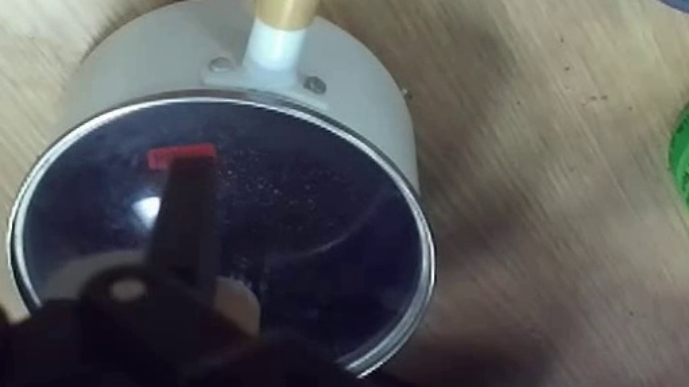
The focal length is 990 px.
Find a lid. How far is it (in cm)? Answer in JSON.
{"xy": [322, 223], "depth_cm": 37.2}
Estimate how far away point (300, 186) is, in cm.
35.9
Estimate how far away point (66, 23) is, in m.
0.44
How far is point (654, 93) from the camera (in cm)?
44.6
